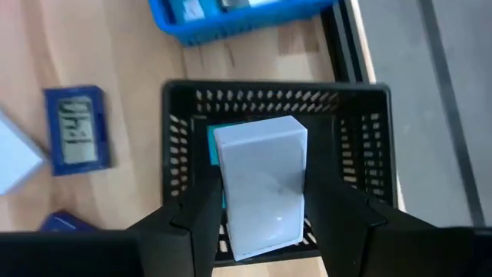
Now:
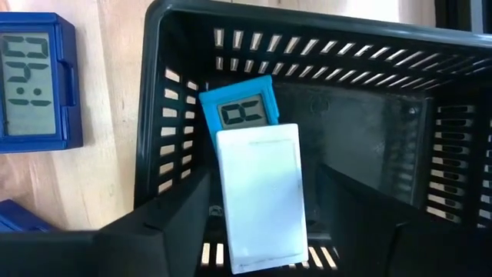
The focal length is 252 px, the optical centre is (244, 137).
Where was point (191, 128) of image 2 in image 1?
[185, 150]
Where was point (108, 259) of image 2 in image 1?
on the gripper
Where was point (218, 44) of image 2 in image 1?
[199, 98]
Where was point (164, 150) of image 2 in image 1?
[173, 161]
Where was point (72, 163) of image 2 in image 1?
[104, 180]
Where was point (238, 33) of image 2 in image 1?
[210, 92]
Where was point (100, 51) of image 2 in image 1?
[120, 104]
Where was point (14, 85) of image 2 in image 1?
[68, 131]
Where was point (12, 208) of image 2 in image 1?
[64, 214]
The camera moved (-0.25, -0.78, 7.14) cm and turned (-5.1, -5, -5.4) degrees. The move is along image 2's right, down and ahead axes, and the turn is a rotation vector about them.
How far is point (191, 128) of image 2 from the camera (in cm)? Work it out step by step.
Same point in image 1: (185, 150)
Lens distortion: small
With the camera's turn undone = (185, 150) rotated by (5.1, 5, 5.4) degrees = (208, 123)
Disparity in x = 208 - 191 = 17 px
Pixels from centre = 208 - 244 = -36 px
Depth = (focal length · move right - pixels from centre · move ahead) / disparity = (252 · (-0.25) - (-36) · 7.14) / 17 = (-63 - (-257.04)) / 17 = 194.04 / 17 = 11.4 cm
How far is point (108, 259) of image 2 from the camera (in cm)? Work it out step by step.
Same point in image 1: it moves with the camera, so can't triangulate
Depth ≈ 4.0 cm
